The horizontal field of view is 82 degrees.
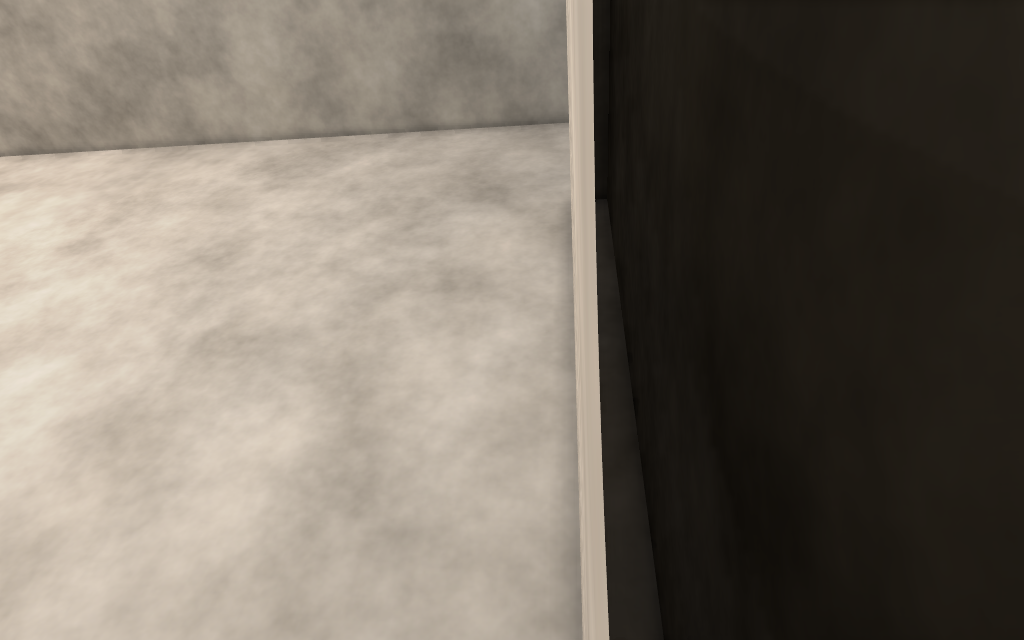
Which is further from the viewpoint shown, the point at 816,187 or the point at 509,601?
the point at 509,601

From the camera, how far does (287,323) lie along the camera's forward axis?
132.2 cm

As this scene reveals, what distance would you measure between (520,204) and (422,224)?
0.28 metres

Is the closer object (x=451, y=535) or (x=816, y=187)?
(x=816, y=187)

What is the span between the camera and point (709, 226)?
1.430 feet

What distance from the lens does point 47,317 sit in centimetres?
142.4

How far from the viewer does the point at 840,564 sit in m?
0.23

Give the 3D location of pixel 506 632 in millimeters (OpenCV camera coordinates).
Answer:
(-7, 400, 759)

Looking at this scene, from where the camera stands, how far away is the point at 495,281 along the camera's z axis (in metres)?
1.38

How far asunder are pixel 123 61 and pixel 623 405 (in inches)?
85.42

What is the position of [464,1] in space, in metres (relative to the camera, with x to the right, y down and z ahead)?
(-0.153, -1.024, 1.908)

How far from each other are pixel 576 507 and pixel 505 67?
161.5 cm

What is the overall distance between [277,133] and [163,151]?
0.45 meters

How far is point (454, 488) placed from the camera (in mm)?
939

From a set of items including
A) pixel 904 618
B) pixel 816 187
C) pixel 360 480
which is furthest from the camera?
pixel 360 480

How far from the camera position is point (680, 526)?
0.59 m

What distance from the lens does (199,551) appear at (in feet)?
2.92

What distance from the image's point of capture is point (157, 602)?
831mm

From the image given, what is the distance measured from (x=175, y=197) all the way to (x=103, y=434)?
1064 mm

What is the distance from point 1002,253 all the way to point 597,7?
1.41m

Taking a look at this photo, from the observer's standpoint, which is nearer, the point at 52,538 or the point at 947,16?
the point at 947,16

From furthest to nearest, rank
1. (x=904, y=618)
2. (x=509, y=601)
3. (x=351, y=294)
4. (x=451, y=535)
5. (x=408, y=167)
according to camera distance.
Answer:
(x=408, y=167)
(x=351, y=294)
(x=451, y=535)
(x=509, y=601)
(x=904, y=618)

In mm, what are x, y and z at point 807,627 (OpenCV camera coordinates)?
(133, 138, 267)
